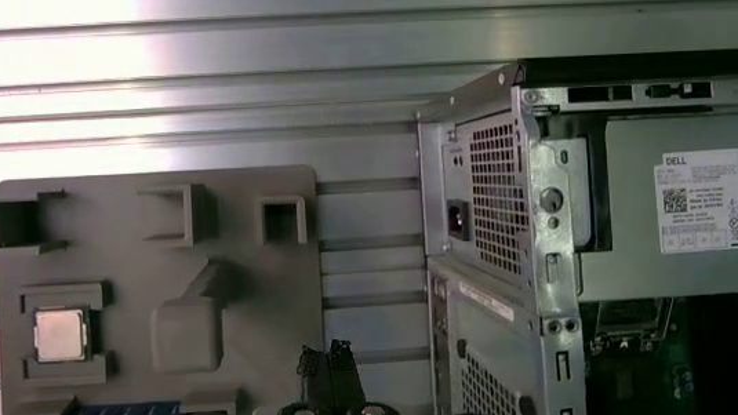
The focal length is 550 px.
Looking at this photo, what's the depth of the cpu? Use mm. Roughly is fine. About 354 mm.
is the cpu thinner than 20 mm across No.
